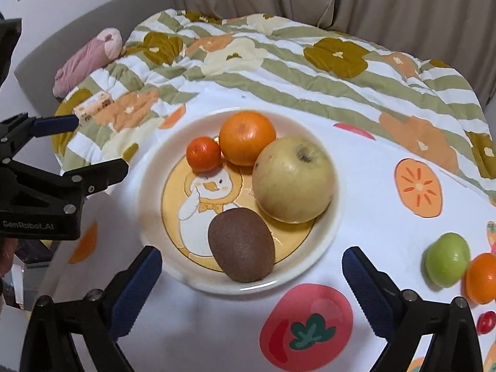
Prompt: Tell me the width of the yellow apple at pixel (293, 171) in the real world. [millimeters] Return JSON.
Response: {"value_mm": 66}

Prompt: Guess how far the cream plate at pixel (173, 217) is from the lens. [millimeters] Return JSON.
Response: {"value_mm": 206}

